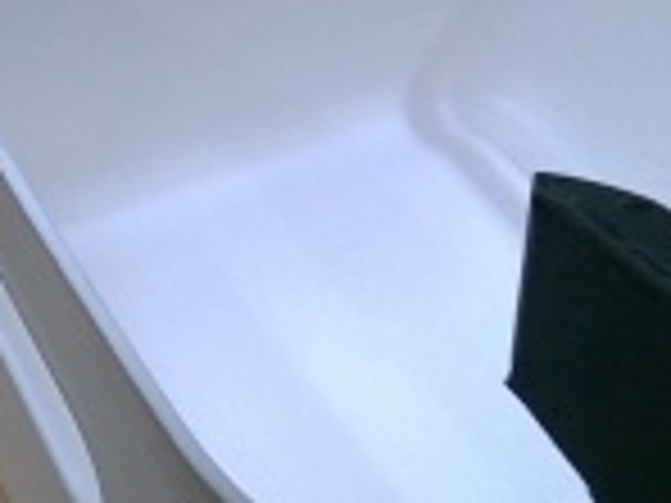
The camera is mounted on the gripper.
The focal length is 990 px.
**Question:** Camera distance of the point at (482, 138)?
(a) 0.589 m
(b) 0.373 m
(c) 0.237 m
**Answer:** b

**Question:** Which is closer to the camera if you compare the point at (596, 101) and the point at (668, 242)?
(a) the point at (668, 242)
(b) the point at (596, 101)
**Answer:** a

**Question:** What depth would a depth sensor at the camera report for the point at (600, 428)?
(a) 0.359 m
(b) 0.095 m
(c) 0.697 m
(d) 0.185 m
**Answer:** b

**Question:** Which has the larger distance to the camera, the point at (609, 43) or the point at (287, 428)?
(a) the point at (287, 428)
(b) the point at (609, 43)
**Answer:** b

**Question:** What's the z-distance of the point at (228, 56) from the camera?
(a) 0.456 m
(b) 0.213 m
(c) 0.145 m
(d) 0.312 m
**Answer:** d

